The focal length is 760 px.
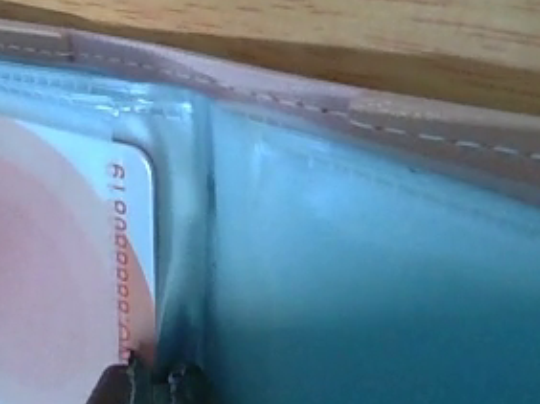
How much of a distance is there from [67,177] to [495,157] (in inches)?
1.96

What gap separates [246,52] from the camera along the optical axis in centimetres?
8.1

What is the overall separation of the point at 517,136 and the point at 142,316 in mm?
48

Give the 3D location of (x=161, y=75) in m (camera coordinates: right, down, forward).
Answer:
(-0.013, -0.015, 0.087)

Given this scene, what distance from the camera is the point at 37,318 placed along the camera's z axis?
10.3 cm

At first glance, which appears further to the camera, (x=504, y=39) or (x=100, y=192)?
(x=100, y=192)

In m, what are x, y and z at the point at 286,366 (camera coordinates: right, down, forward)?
(0.002, 0.018, 0.087)

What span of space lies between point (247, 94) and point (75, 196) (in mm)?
27

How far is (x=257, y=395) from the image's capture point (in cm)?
9.1

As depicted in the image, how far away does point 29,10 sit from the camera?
9.9 centimetres

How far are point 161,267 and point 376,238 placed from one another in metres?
0.026

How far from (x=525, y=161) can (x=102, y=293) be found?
0.172ft

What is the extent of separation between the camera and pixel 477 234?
0.233 ft

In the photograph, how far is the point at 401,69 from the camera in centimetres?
7.2

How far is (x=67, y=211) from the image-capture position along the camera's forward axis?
93mm

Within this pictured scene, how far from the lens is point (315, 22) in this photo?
75 mm

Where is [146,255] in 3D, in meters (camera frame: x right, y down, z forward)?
(-0.015, 0.006, 0.089)

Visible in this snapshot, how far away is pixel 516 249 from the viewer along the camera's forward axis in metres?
0.070

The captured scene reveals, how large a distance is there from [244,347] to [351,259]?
0.019 meters
